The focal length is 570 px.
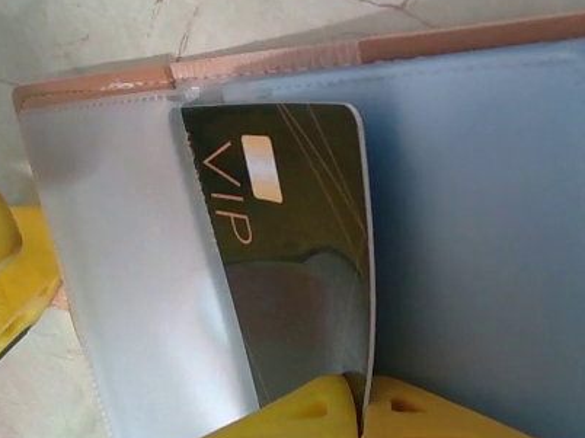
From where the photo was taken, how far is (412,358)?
89mm

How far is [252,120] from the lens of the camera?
90 millimetres

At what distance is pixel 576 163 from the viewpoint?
6.3 cm

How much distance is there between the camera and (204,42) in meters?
0.10

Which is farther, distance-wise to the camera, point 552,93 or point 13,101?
point 13,101

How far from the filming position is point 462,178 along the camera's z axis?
2.88 inches

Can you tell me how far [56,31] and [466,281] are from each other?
0.10 metres

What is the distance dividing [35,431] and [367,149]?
0.20m

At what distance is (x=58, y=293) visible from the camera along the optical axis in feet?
0.56

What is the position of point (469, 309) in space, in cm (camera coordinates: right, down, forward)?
(2.5, 1.3, 7.9)

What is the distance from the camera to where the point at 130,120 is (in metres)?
0.11

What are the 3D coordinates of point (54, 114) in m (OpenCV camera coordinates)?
(-0.051, -0.023, 0.127)

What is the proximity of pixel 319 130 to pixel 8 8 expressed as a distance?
0.10m

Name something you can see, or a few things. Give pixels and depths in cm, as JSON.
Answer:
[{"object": "black credit card marked VIP", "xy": [284, 221], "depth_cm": 9.3}]

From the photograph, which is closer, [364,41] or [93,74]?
[364,41]

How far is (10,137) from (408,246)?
12.0 centimetres

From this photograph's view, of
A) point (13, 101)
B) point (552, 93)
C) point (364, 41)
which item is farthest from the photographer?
point (13, 101)

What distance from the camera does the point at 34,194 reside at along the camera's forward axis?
16.1cm
